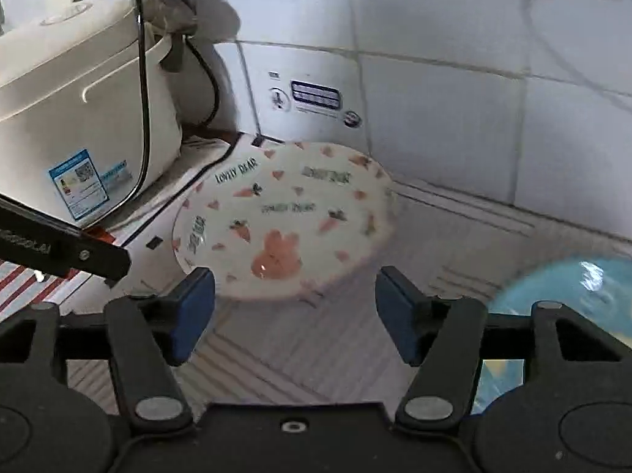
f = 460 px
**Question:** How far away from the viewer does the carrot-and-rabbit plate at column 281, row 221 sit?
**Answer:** Looks like 39.4 centimeters.

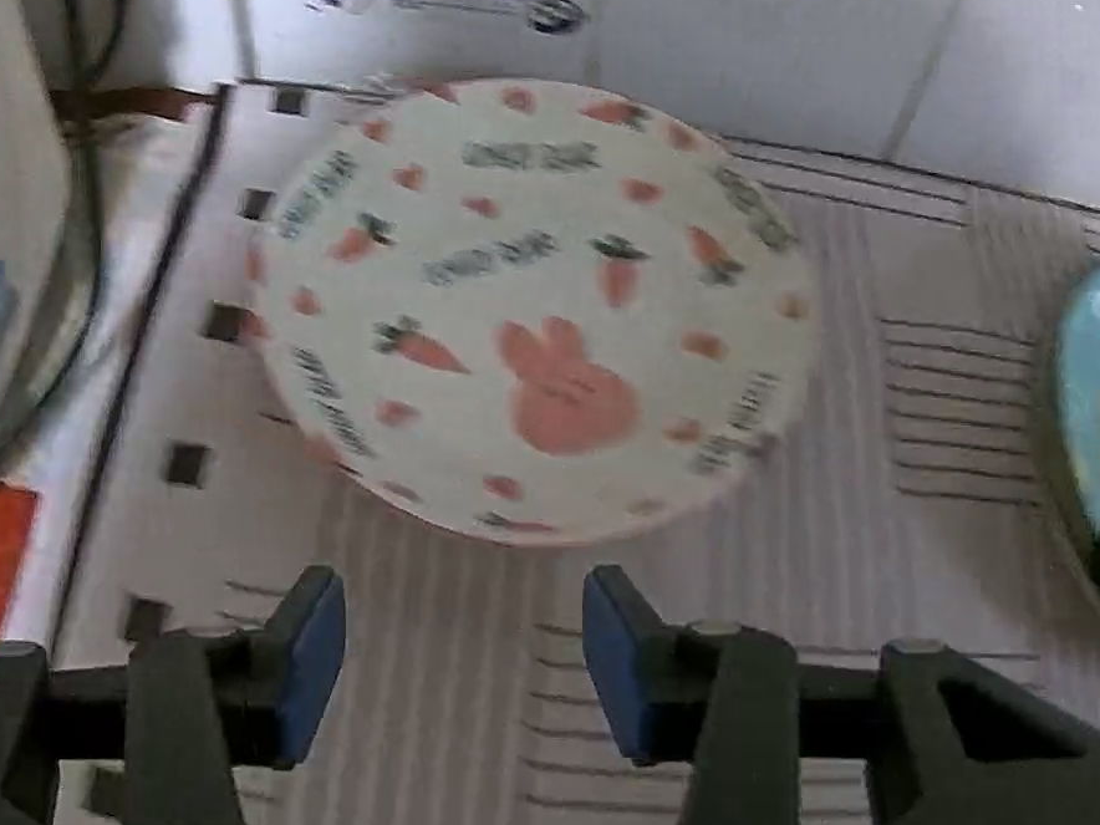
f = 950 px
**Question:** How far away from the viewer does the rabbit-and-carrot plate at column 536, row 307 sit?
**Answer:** Looks like 32.6 centimeters.

